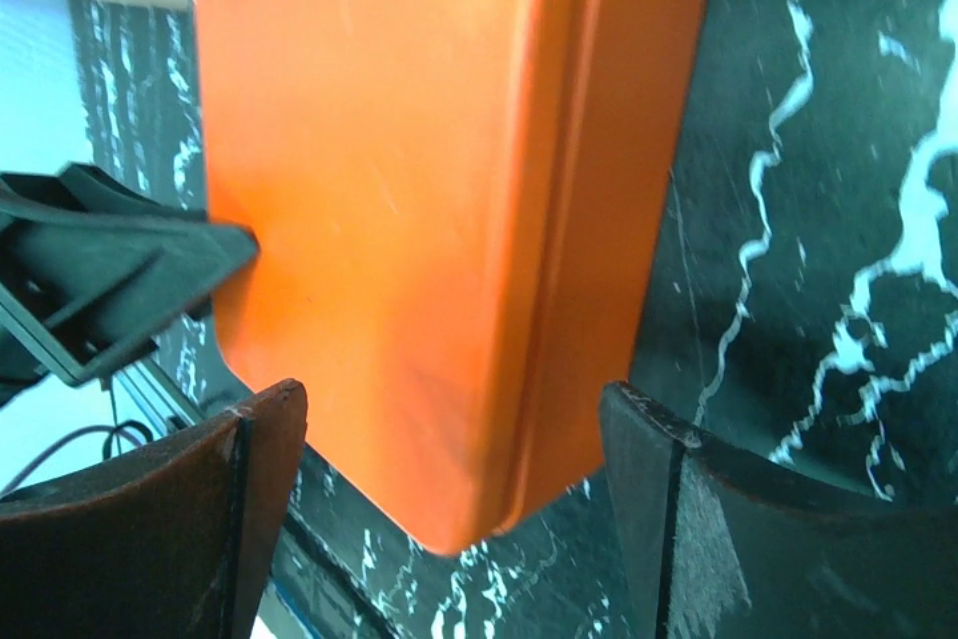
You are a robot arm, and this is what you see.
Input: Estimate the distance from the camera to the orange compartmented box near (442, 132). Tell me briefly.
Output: Looks like 13.8 cm.
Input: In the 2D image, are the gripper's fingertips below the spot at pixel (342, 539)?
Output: No.
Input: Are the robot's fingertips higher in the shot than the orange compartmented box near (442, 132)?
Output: No.
